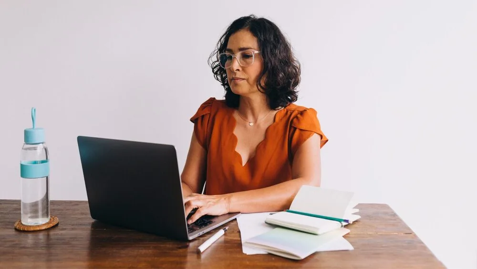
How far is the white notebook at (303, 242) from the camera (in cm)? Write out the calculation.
Edge pixels: (246, 240), (336, 239)
Actual span across the view ~ 23.4 cm
Apparent span = sqrt((336 - 246)**2 + (240 - 239)**2) = 90 px
Focal length ~ 430 px
Depth = focal length * actual span / apparent span = 430 * 23.4 / 90 = 111.8 cm
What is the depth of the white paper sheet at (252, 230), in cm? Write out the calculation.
Edge pixels: (255, 213), (255, 254)
Actual span across the view ~ 12.2 cm
Apparent span = 254 - 213 = 41 px
Depth = focal length * actual span / apparent span = 430 * 12.2 / 41 = 128.0 cm
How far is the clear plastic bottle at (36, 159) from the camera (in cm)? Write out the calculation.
Edge pixels: (33, 107), (35, 225)
Actual span across the view ~ 34.5 cm
Apparent span = sqrt((35 - 33)**2 + (225 - 107)**2) = 118 px
Depth = focal length * actual span / apparent span = 430 * 34.5 / 118 = 125.7 cm
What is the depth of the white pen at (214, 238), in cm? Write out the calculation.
Edge pixels: (197, 251), (228, 226)
Actual span across the view ~ 10.3 cm
Apparent span = sqrt((228 - 197)**2 + (251 - 226)**2) = 40 px
Depth = focal length * actual span / apparent span = 430 * 10.3 / 40 = 110.7 cm
